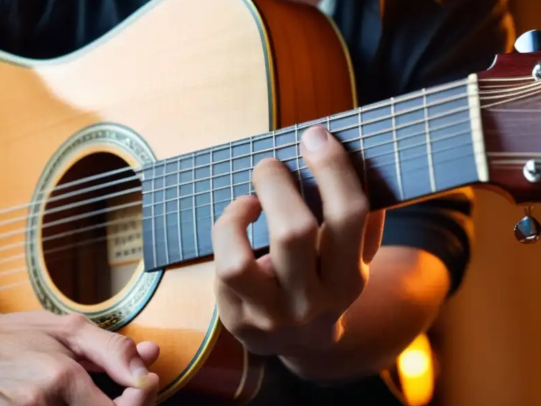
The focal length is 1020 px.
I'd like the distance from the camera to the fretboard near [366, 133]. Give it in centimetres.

116.9 cm from the camera.

